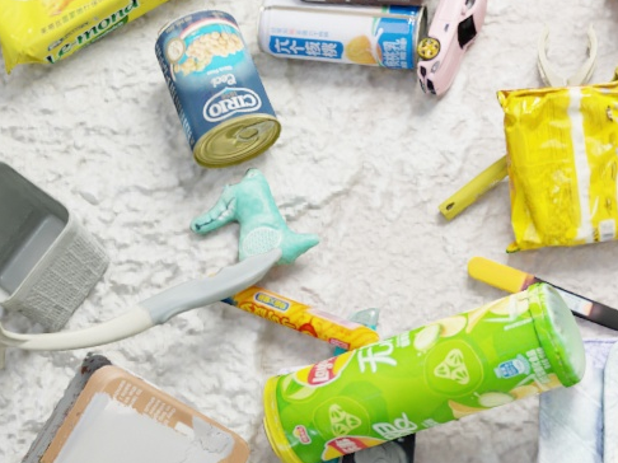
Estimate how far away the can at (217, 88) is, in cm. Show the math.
Endpoints: (189, 14), (245, 160)
Actual size ≈ 12.8 cm
Apparent size = sqrt((245 - 189)^2 + (160 - 14)^2) = 156 px
Focal length ≈ 1170 px
Depth = focal length * actual size / apparent size = 1170 * 12.8 / 156 = 96.0 cm
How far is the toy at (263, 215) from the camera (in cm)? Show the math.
Endpoints: (225, 188), (292, 262)
Actual size ≈ 8.0 cm
Apparent size = sqrt((292 - 225)^2 + (262 - 188)^2) = 100 px
Depth = focal length * actual size / apparent size = 1170 * 8.0 / 100 = 93.6 cm
